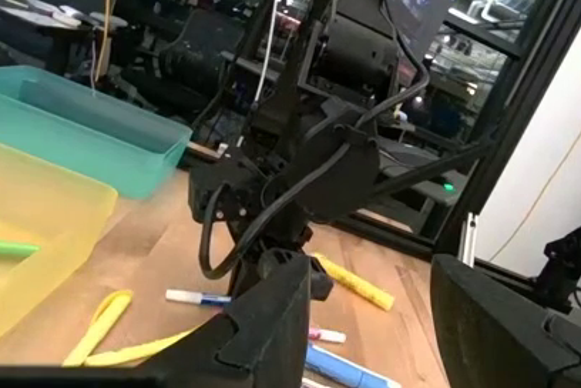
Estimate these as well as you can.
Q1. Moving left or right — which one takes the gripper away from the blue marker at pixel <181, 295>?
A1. Right

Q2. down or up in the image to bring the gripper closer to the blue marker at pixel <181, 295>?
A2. Down

